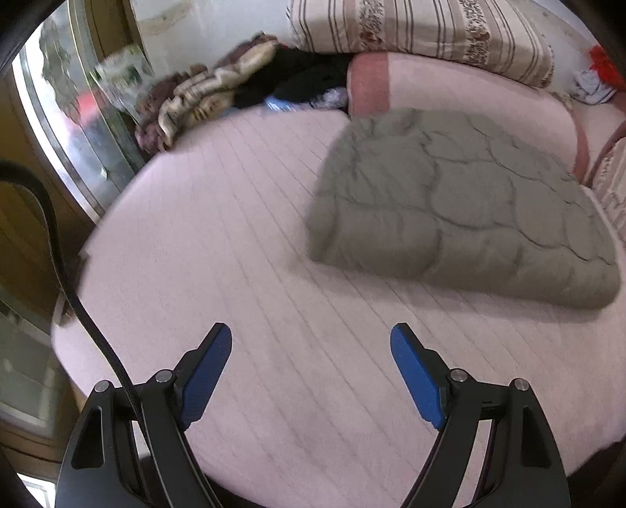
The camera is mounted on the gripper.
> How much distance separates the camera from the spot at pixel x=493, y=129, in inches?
10.3 in.
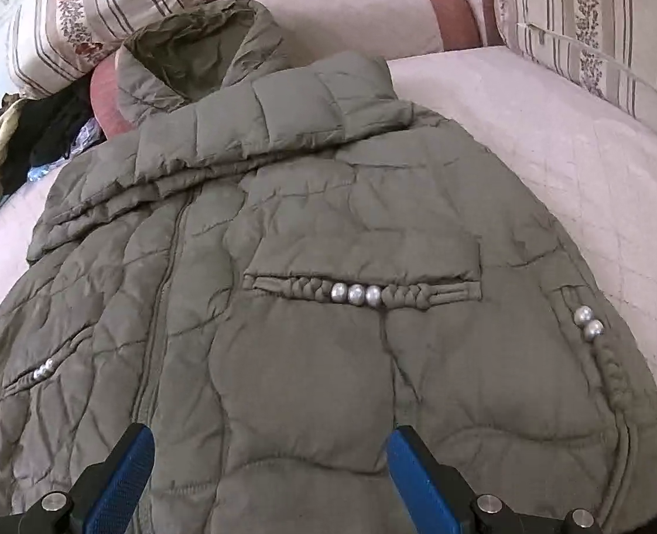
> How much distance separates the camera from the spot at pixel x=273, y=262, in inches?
8.8 in.
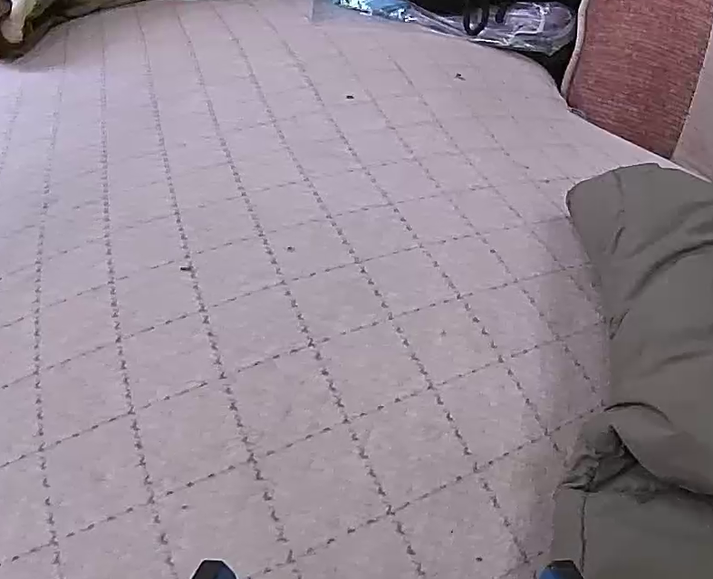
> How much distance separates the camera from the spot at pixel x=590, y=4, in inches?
18.1 in.
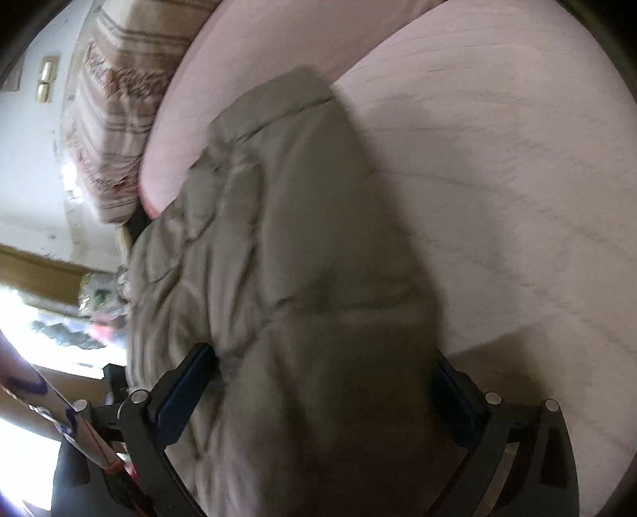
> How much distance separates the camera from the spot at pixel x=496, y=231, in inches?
3.6 in.
